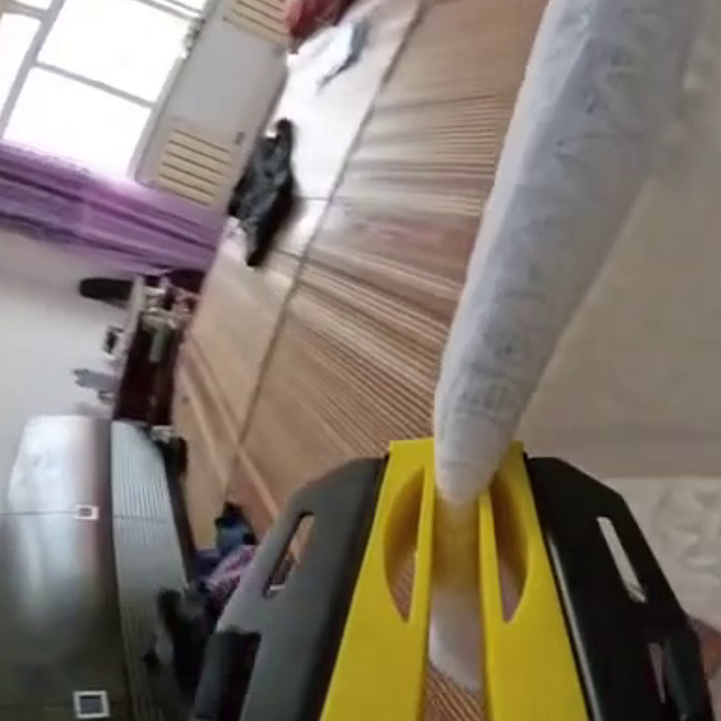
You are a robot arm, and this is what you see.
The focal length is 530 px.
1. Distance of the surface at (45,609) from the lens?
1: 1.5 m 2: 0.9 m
1
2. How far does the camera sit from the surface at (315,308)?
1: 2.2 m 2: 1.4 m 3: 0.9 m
2
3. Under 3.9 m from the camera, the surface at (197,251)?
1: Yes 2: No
2
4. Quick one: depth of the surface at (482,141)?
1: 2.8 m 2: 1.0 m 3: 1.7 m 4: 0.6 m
2
